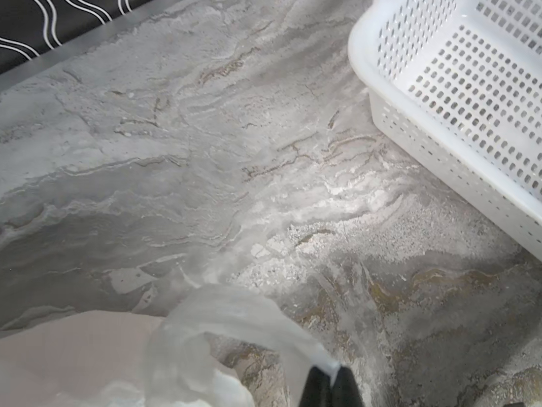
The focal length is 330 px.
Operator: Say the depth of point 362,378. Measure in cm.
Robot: roughly 26.8cm
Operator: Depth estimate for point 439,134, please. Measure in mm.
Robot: roughly 213mm
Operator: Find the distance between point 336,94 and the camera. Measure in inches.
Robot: roughly 13.6in
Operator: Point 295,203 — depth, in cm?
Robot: roughly 31.5cm
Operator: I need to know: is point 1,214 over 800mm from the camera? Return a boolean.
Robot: false
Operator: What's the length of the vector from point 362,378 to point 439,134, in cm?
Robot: roughly 19.5cm
